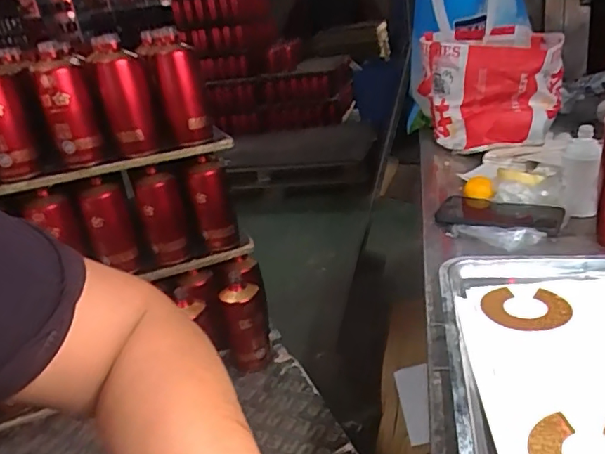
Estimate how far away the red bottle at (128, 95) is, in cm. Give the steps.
Opposite edges: (105, 34), (145, 155)
Physical span ≈ 23.4 cm
Span in pixels = √((145 - 105)² + (155 - 34)²) = 127 px
Focal length ≈ 540 px
Depth = focal length × physical span / span in pixels = 540 × 23.4 / 127 = 99.5 cm
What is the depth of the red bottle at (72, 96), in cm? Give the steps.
Opposite edges: (46, 40), (86, 166)
Physical span ≈ 23.3 cm
Span in pixels = √((86 - 46)² + (166 - 40)²) = 132 px
Depth = focal length × physical span / span in pixels = 540 × 23.3 / 132 = 95.3 cm
